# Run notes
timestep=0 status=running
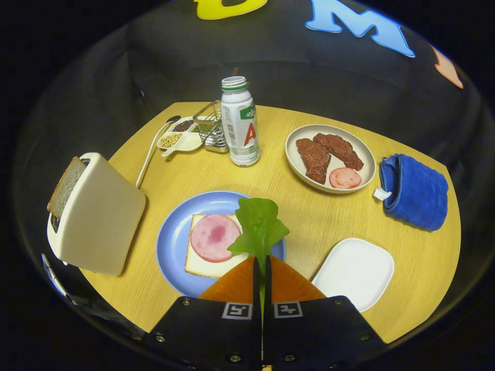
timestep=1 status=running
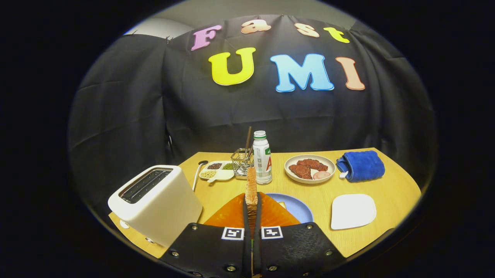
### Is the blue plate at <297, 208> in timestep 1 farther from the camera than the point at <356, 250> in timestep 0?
yes

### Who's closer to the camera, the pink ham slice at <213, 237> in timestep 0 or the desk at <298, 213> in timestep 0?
the pink ham slice

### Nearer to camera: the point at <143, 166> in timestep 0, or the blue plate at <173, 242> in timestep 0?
the blue plate at <173, 242> in timestep 0

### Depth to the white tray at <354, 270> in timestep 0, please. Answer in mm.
about 185 mm

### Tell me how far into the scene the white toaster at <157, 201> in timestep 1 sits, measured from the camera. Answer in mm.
about 135 mm

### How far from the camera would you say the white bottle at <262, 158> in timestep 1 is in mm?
about 383 mm

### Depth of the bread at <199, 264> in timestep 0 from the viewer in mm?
about 207 mm

